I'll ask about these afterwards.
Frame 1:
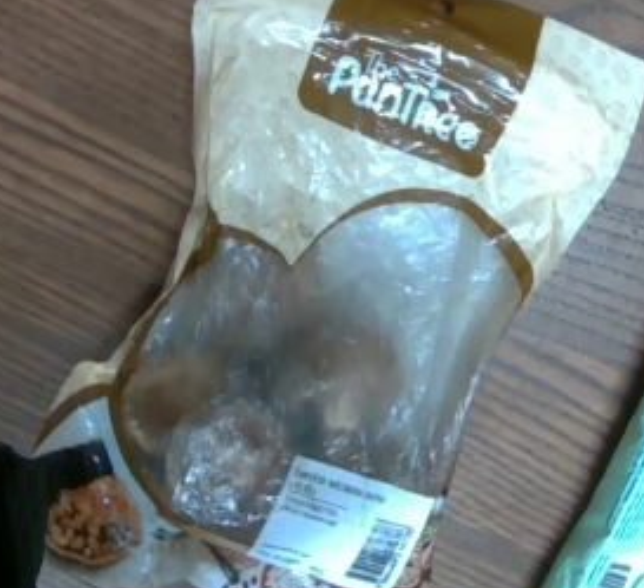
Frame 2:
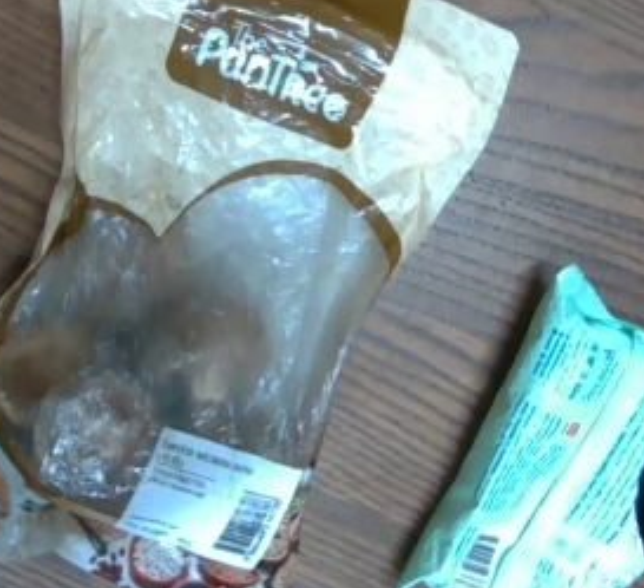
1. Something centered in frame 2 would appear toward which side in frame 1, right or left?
Right
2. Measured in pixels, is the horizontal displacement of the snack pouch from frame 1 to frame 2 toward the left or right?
Left
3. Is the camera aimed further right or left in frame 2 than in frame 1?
Right
